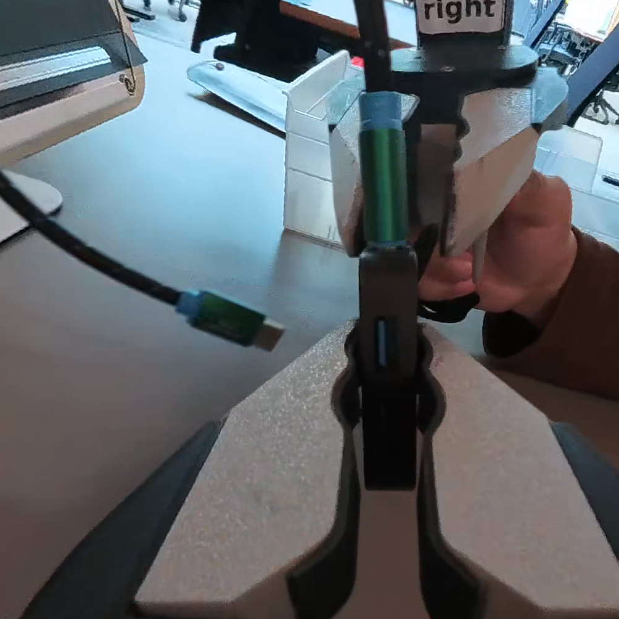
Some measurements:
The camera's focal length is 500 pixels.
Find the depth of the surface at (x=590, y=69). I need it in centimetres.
About 206.9 centimetres
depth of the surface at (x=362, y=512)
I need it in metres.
About 0.216 metres
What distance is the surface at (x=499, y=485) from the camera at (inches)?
About 2.9 inches
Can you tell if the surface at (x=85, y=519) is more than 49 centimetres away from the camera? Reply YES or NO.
NO
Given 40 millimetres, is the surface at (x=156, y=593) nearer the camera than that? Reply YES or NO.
NO
